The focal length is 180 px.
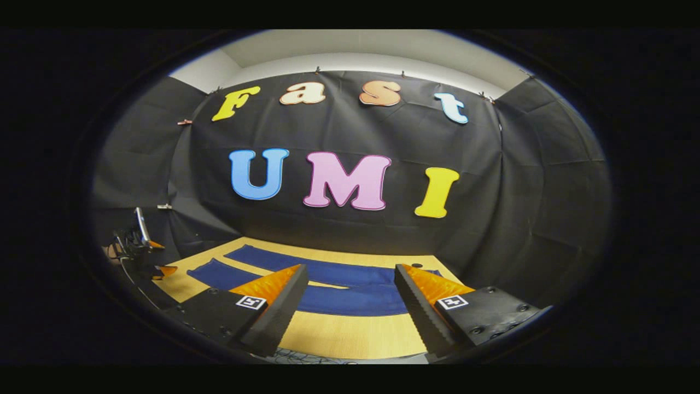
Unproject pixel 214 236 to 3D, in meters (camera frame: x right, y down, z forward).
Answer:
(-0.773, 0.225, 0.738)

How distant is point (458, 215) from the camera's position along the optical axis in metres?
0.734

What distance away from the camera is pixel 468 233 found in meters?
0.750

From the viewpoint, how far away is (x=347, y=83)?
0.647 metres

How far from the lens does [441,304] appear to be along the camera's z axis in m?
0.063

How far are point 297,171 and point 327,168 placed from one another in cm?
13.4

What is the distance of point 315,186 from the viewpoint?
73.2 cm

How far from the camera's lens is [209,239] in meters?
0.715

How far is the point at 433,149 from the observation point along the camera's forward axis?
69.1 centimetres

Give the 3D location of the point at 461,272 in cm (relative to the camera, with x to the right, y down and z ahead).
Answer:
(66.4, 48.2, 80.7)

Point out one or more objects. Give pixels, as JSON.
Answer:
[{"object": "jeans", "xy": [350, 298]}, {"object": "worktop", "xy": [355, 336]}]

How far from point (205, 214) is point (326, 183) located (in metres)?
0.727

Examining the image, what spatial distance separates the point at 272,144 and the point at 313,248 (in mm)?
589

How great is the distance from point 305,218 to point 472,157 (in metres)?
0.879

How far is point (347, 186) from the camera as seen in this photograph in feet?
2.388
